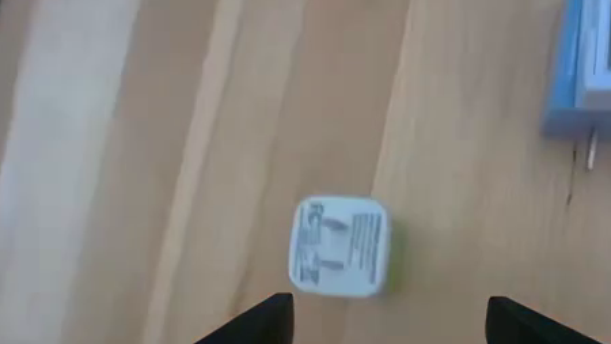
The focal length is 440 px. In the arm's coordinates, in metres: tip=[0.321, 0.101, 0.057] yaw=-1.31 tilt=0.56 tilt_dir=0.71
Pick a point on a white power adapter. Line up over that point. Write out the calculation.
White power adapter: pixel (341, 225)
Where the gripper would land: (418, 310)
Offset right in the picture ≈ -0.020 m
Offset up in the picture ≈ 0.027 m
Picture right, in the arm's axes = (cos(yaw), sin(yaw)) = (cos(-1.31), sin(-1.31)) = (0.258, -0.966)
Picture up, in the arm's axes = (-sin(yaw), cos(yaw)) = (0.966, 0.258)
Move = offset right * picture right + offset up * picture up = -0.020 * (0.258, -0.966) + 0.027 * (0.966, 0.258) = (0.021, 0.026) m
Goal = tip + move = (0.321, 0.101) + (0.021, 0.026) = (0.342, 0.127) m
Length of the move = sqrt(0.021^2 + 0.026^2) = 0.033 m
Lined up to begin with (within 0.02 m)? 0.033 >= 0.02, so no
